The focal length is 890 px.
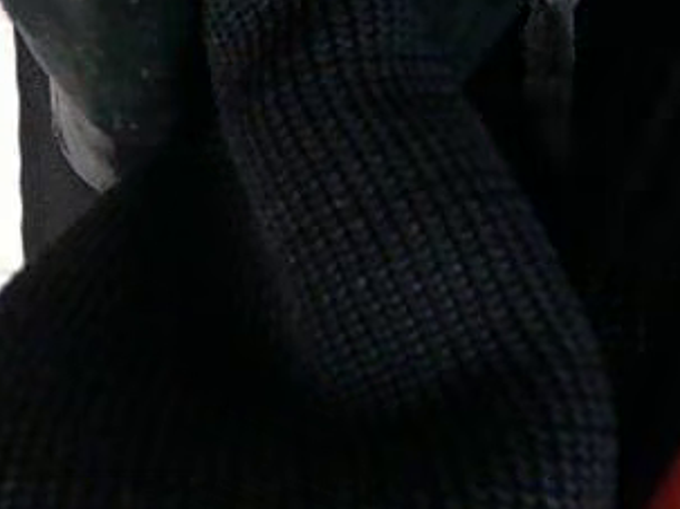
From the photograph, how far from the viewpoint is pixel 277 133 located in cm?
5.6

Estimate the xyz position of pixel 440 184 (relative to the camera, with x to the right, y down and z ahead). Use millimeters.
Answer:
(6, -4, 55)

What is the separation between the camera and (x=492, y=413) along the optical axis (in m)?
0.056

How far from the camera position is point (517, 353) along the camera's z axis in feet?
0.184

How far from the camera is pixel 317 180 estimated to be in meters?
0.055

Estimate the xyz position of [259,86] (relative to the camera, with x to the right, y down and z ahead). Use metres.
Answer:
(-0.005, -0.011, 0.056)

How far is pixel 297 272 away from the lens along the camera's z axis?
0.056 m

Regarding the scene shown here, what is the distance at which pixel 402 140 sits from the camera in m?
0.055

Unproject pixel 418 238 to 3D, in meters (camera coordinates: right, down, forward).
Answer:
(0.005, -0.001, 0.055)

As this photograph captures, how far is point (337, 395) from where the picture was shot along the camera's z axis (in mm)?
57

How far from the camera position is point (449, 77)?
58 mm

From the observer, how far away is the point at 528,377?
0.184 feet

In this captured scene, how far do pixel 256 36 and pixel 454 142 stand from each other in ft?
0.045
